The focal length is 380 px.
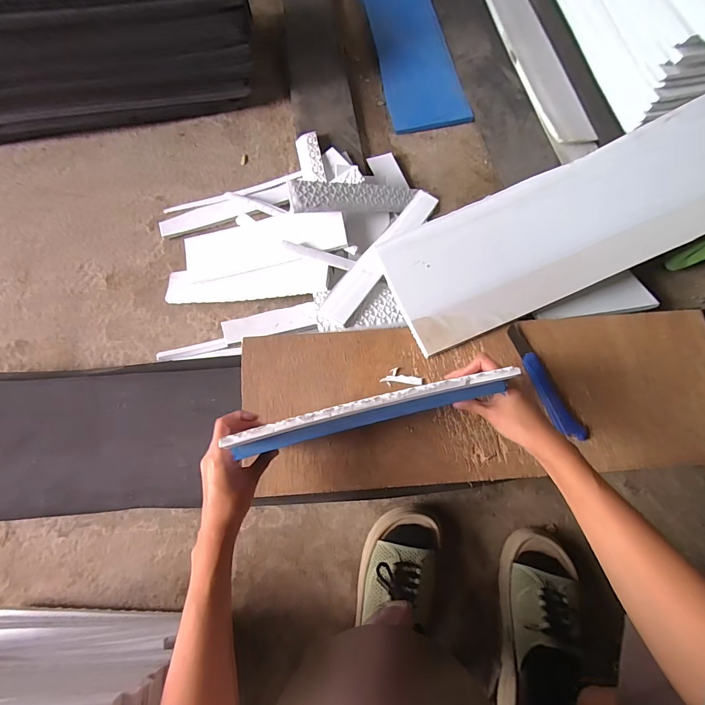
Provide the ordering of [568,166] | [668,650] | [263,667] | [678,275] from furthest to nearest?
1. [678,275]
2. [568,166]
3. [263,667]
4. [668,650]

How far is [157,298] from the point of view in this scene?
0.668m

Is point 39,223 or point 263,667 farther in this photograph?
point 39,223

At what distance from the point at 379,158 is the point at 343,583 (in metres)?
0.736

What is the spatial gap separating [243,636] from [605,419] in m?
0.580

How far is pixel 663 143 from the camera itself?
574 mm

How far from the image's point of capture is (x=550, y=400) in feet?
1.723

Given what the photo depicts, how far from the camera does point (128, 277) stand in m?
0.677

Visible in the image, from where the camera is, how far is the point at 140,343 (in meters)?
0.643

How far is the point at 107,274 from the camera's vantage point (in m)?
0.674

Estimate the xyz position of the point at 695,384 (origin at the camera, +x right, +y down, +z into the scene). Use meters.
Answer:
(0.488, 0.046, 0.538)

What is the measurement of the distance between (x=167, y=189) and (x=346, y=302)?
1.460 ft

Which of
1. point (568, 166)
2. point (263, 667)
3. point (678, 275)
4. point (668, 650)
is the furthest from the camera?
point (678, 275)

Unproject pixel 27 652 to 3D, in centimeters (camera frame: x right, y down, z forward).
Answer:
(-35.0, 32.3, 40.7)

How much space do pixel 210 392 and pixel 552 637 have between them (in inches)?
21.02

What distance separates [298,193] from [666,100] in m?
0.570

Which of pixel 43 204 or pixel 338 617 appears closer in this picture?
pixel 338 617

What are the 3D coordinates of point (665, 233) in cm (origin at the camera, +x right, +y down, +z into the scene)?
(48.6, -18.4, 58.7)

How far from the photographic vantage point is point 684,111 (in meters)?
0.566

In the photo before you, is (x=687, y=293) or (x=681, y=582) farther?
(x=687, y=293)

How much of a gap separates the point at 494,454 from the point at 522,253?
12.36 inches

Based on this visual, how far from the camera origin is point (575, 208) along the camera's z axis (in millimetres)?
600

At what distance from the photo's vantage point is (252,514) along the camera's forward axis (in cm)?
56.8
